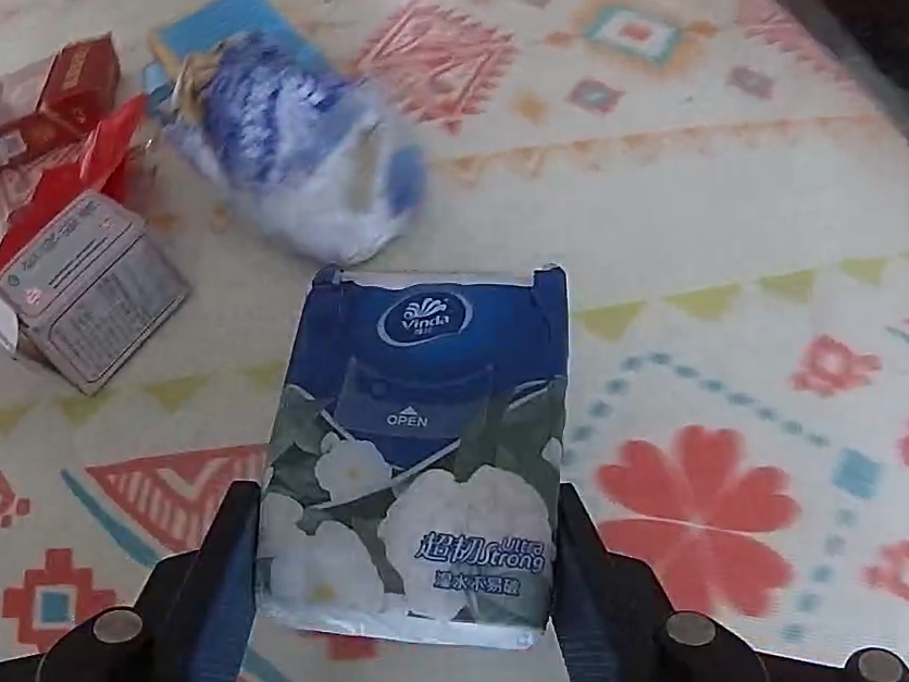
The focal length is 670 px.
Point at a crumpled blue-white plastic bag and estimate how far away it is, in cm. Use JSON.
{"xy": [300, 149], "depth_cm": 18.4}
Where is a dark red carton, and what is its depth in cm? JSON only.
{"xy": [29, 108], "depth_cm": 25.4}
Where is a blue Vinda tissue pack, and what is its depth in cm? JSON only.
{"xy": [427, 444], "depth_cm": 11.0}
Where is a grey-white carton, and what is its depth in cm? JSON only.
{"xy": [83, 302], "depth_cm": 16.7}
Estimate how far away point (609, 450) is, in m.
0.16
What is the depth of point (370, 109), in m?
0.19
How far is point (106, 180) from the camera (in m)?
0.22
